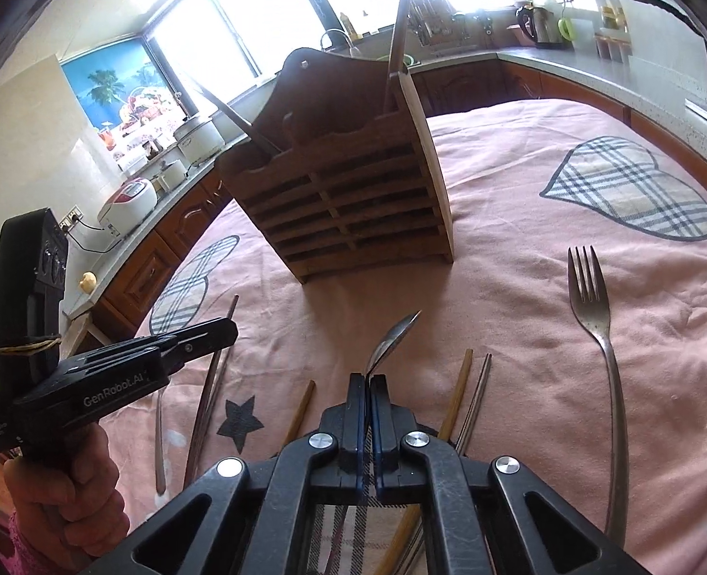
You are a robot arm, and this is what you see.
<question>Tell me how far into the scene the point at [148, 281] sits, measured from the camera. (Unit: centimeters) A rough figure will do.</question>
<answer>94 cm.</answer>
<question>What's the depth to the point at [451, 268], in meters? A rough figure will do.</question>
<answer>0.21 m.</answer>
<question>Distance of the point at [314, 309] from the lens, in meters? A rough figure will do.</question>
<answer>0.24 m.</answer>
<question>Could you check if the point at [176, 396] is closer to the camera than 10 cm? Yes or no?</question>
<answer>No.</answer>
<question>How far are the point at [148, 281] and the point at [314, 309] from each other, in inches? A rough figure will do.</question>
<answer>41 in.</answer>
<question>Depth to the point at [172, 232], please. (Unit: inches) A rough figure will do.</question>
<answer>42 in.</answer>
